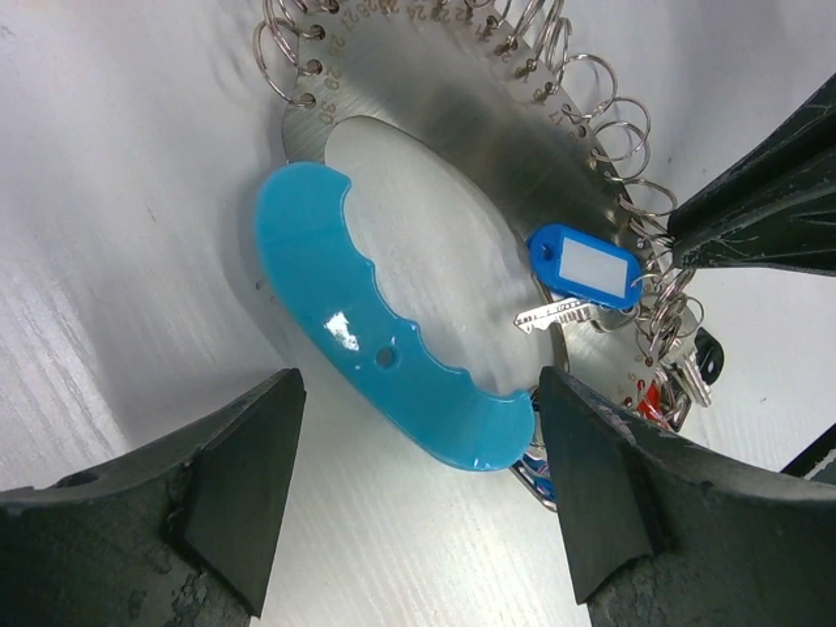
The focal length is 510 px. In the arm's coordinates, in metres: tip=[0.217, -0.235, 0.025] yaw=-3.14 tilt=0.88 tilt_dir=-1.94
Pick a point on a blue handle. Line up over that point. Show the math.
Blue handle: pixel (379, 353)
Spot straight below the gripper: (417, 378)
Offset right in the picture ≈ -0.012 m
Offset up in the picture ≈ 0.008 m
Picture right, in the arm's axes = (cos(yaw), sin(yaw)) = (cos(-3.14), sin(-3.14)) = (-1.000, -0.002)
Picture up, in the arm's axes = (-sin(yaw), cos(yaw)) = (0.002, -1.000)
Move = offset right × picture right + offset up × picture up = -0.012 × (-1.000, -0.002) + 0.008 × (0.002, -1.000) = (0.012, -0.008) m
Target = tip + move = (0.217, -0.235) + (0.012, -0.008) = (0.229, -0.243) m
Length of the move = √(0.012² + (-0.008)²) = 0.014 m
Lined up already (within 0.02 m)? 0.014 < 0.02, so yes
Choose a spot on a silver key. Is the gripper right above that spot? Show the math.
Silver key: pixel (559, 312)
Spot straight below the gripper: (417, 378)
Offset right in the picture ≈ 0.055 m
Offset up in the picture ≈ 0.016 m
Picture right, in the arm's axes = (cos(yaw), sin(yaw)) = (cos(-3.14), sin(-3.14)) = (-1.000, -0.002)
Picture up, in the arm's axes = (-sin(yaw), cos(yaw)) = (0.002, -1.000)
Move = offset right × picture right + offset up × picture up = 0.055 × (-1.000, -0.002) + 0.016 × (0.002, -1.000) = (-0.055, -0.016) m
Target = tip + move = (0.217, -0.235) + (-0.055, -0.016) = (0.162, -0.251) m
Length of the move = √((-0.055)² + (-0.016)²) = 0.057 m
Lined up (within 0.02 m)? 0.057 ≥ 0.02, so no
